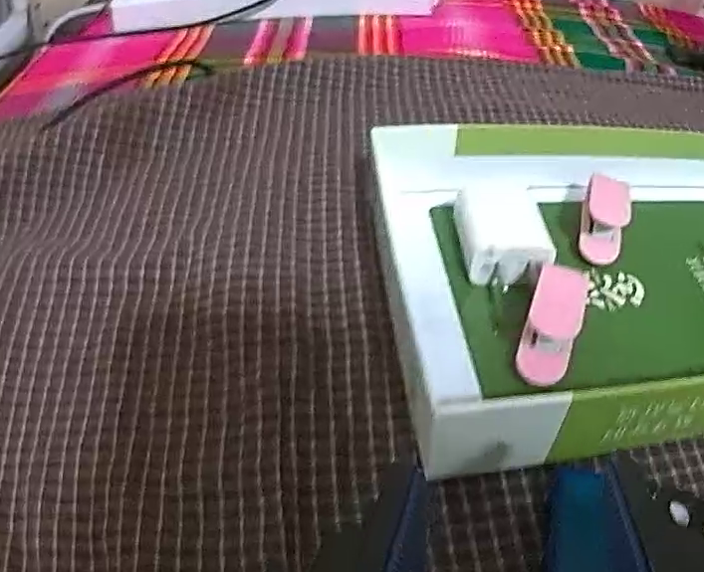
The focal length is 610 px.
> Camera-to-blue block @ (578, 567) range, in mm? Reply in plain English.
It's about 144 mm away.
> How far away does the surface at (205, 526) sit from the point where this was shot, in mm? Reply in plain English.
Close to 169 mm.
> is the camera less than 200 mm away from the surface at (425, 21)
no
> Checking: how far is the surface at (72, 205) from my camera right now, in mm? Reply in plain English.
It's 278 mm away.
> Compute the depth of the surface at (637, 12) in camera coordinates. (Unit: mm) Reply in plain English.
Roughly 497 mm.
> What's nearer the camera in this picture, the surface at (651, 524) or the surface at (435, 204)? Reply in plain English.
the surface at (651, 524)
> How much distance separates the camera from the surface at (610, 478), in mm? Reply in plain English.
It's about 100 mm away.
